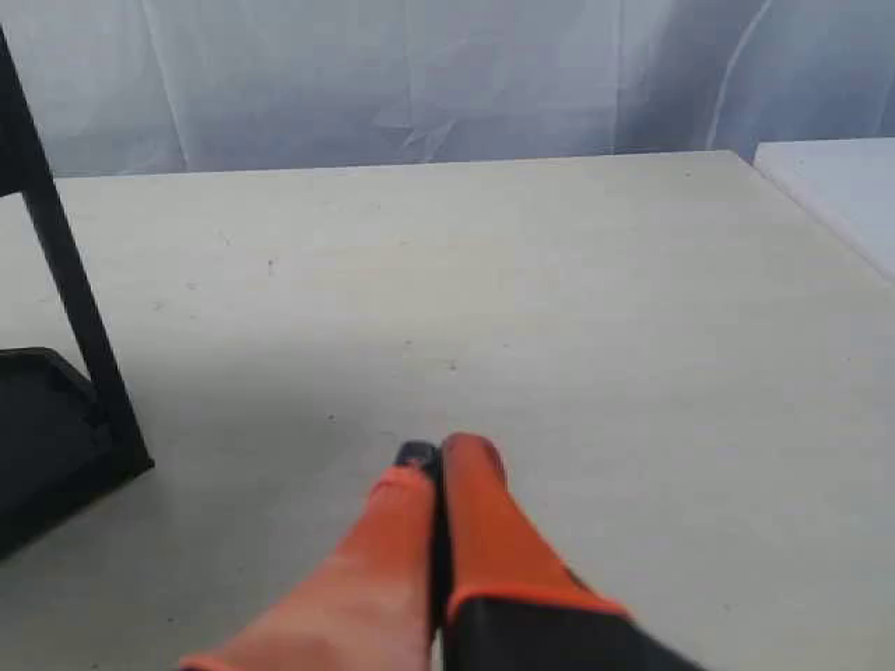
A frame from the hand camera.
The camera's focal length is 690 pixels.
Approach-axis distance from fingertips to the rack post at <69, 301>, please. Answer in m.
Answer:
Approx. 0.162 m.
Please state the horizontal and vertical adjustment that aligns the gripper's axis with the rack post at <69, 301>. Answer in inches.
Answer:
The gripper should go 5.8 in left and 0.9 in down.
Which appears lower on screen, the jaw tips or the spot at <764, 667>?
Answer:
The spot at <764, 667> is lower in the frame.
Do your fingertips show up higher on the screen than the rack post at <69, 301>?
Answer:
No.
